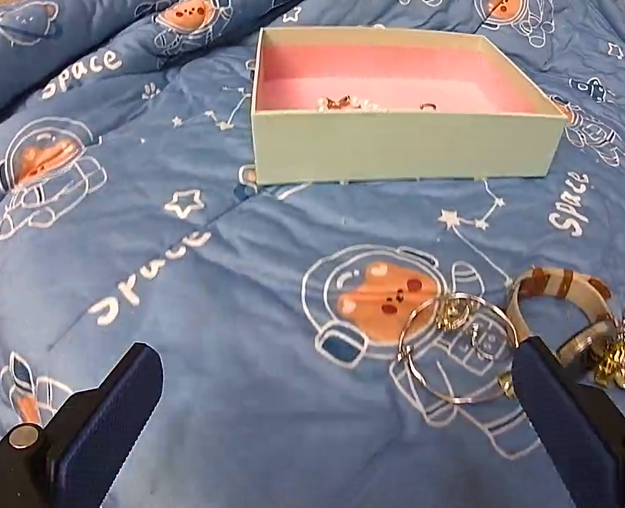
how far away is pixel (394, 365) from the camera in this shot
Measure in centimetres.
Maybe 18 centimetres.
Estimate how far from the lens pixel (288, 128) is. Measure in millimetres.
233 millimetres.
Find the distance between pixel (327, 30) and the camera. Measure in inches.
Looks like 13 inches.
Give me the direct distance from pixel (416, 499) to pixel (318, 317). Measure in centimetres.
They're about 9 centimetres apart.
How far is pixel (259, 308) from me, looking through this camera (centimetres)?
19 centimetres or so.
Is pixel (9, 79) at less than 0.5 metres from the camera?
yes
